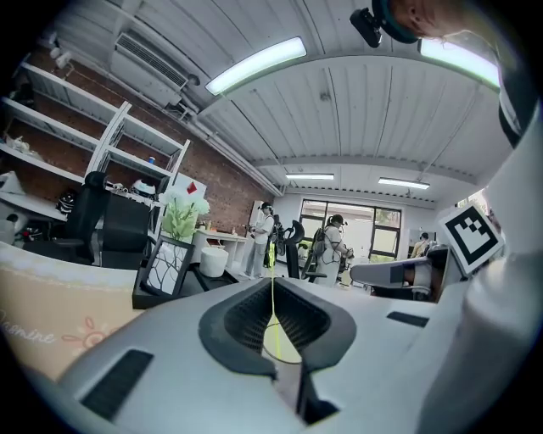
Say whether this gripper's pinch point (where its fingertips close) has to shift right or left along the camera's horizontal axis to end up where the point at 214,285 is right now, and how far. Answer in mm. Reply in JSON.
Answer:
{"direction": "left", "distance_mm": 192}

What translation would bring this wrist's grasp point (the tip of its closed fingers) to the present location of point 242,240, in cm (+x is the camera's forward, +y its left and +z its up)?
(277.7, 67.6, -50.1)

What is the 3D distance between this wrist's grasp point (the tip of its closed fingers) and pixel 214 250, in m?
0.42

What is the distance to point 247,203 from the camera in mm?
3737

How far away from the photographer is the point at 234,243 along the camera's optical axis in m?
2.75

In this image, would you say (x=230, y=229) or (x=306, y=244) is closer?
(x=230, y=229)

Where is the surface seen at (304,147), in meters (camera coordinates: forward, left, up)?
(2.452, -0.693, 1.462)

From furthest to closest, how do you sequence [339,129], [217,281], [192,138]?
[192,138] > [339,129] > [217,281]

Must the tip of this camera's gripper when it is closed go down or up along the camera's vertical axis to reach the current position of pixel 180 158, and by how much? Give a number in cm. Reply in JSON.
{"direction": "up", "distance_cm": 84.2}

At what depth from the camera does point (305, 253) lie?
4082mm

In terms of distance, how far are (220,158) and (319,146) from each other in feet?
7.23

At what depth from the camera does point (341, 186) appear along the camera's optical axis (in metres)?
3.73

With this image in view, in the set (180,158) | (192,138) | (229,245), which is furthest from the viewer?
(229,245)

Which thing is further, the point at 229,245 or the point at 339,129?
the point at 229,245

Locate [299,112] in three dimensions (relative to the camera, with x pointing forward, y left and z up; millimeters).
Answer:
(1650, -449, 1633)

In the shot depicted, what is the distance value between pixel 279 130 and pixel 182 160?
6.251 ft

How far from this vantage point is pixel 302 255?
4.09 meters

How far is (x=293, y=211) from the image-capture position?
466.8 centimetres

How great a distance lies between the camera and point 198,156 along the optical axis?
2.25m

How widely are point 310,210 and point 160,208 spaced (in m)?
4.29

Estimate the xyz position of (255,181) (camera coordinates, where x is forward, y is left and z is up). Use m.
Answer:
(3.988, 0.490, 1.109)

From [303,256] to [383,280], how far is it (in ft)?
13.96

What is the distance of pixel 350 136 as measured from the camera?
5.879ft

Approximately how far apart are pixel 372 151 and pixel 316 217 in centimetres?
281.4

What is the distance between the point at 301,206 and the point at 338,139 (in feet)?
9.36

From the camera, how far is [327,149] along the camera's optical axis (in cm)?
232.9

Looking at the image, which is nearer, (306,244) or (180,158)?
(180,158)
